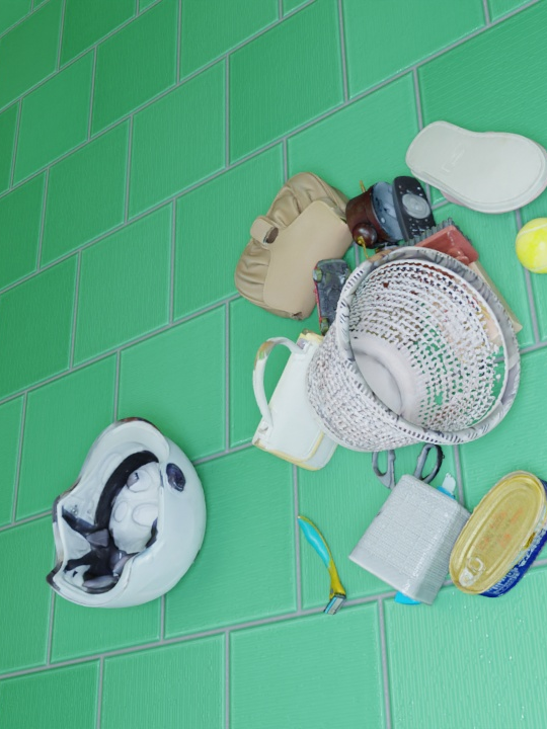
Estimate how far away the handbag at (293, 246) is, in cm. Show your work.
Edge pixels: (330, 185), (258, 306)
Real size ~ 20.0 cm
Size in pixels = sqrt((330 - 258)**2 + (306 - 185)**2) = 141 px
Focal length ~ 930 px
Depth = focal length * real size / size in pixels = 930 * 20.0 / 141 = 131.9 cm
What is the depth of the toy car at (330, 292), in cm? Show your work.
Edge pixels: (344, 260), (320, 331)
Real size ~ 10.2 cm
Size in pixels = sqrt((344 - 320)**2 + (331 - 260)**2) = 75 px
Depth = focal length * real size / size in pixels = 930 * 10.2 / 75 = 126.5 cm
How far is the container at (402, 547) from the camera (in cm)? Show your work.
Edge pixels: (446, 494), (388, 585)
Real size ~ 12.1 cm
Size in pixels = sqrt((446 - 388)**2 + (585 - 494)**2) = 108 px
Depth = focal length * real size / size in pixels = 930 * 12.1 / 108 = 104.2 cm
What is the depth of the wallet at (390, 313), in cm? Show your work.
Edge pixels: (353, 330), (418, 330)
Real size ~ 8.6 cm
Size in pixels = 418 - 353 = 65 px
Depth = focal length * real size / size in pixels = 930 * 8.6 / 65 = 123.0 cm
